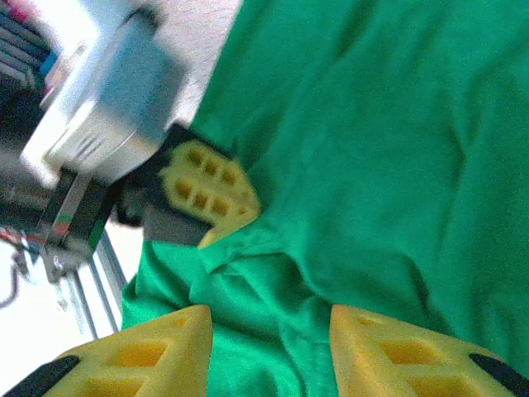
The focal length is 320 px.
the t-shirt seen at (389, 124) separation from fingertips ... 14.8 cm
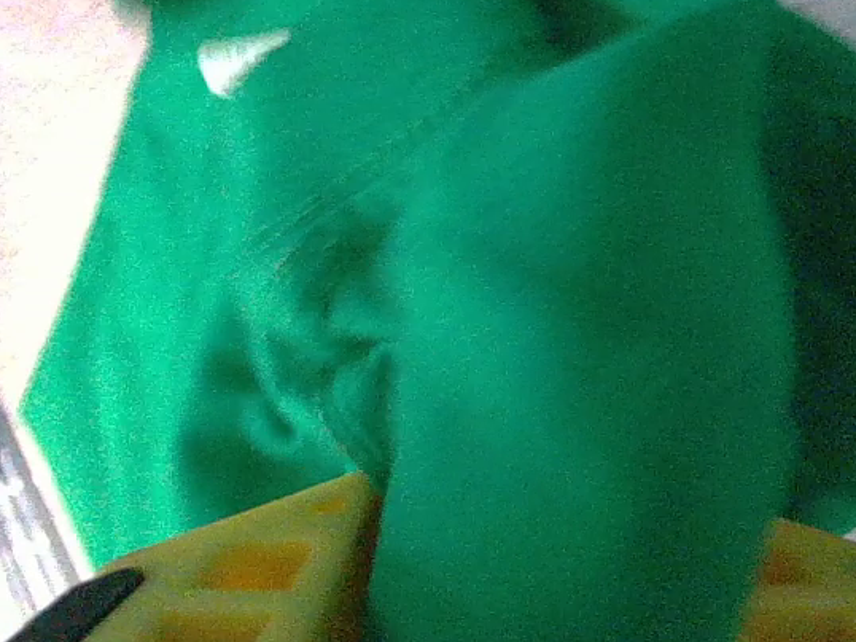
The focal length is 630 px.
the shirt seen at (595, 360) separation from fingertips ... 3.9 cm
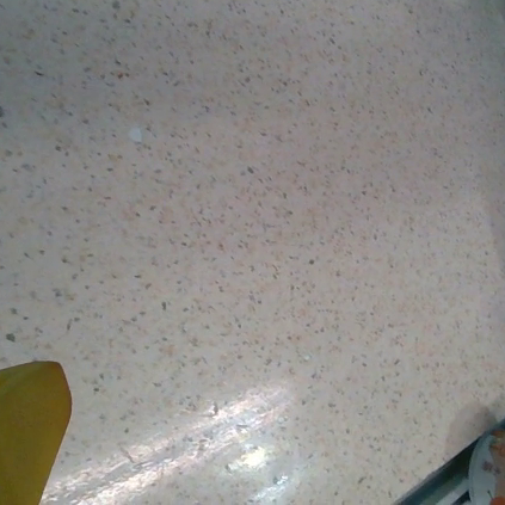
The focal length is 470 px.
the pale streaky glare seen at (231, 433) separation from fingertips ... 20.1 cm
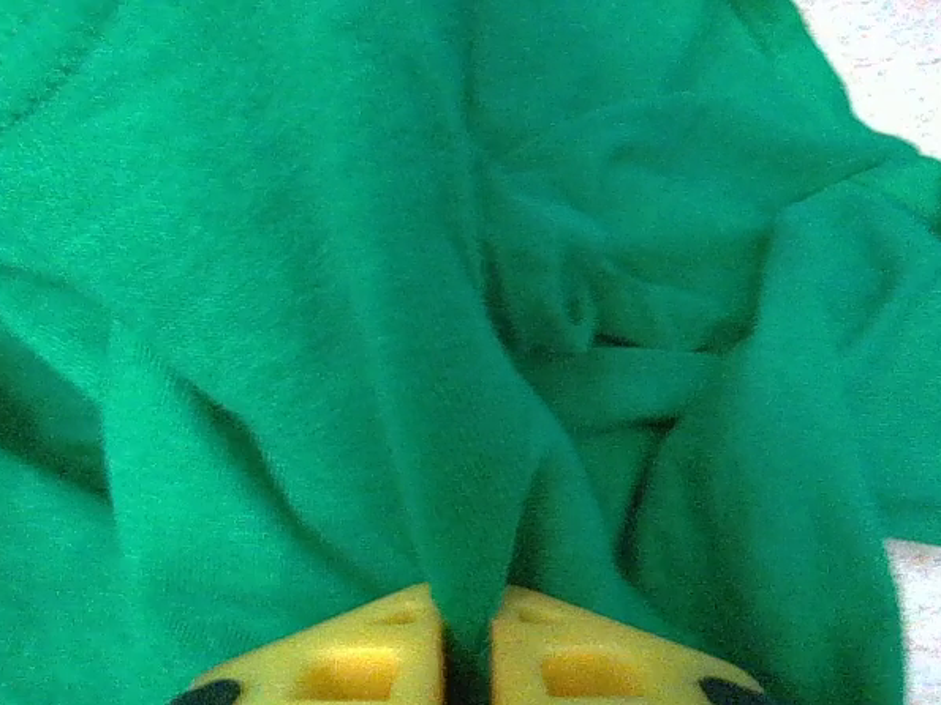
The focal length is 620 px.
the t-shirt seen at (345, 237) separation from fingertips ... 6.1 cm
